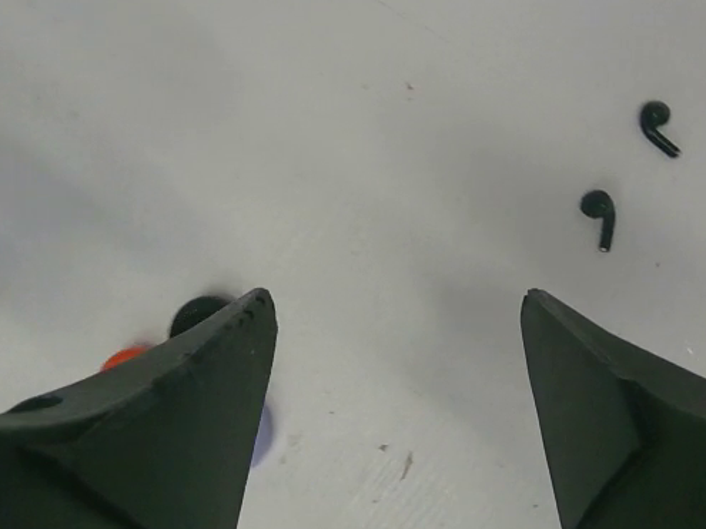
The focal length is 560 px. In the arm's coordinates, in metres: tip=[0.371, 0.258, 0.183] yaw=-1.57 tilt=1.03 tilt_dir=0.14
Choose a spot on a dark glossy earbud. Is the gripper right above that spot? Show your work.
Dark glossy earbud: pixel (596, 203)
Spot straight below the gripper: (464, 304)
Error right in the picture ≈ 0.072 m
Error up in the picture ≈ 0.054 m
Picture right, in the arm's axes = (cos(yaw), sin(yaw)) = (cos(-1.57), sin(-1.57)) = (0.001, -1.000)
Picture up, in the arm's axes = (-sin(yaw), cos(yaw)) = (1.000, 0.001)
Move = error right × picture right + error up × picture up = 0.072 × (0.001, -1.000) + 0.054 × (1.000, 0.001) = (0.054, -0.072) m
New position = tip + move = (0.371, 0.258) + (0.054, -0.072) = (0.425, 0.186) m
Distance to move = √(0.054² + (-0.072)²) = 0.090 m
Lined up (within 0.02 m)? 0.090 ≥ 0.02, so no
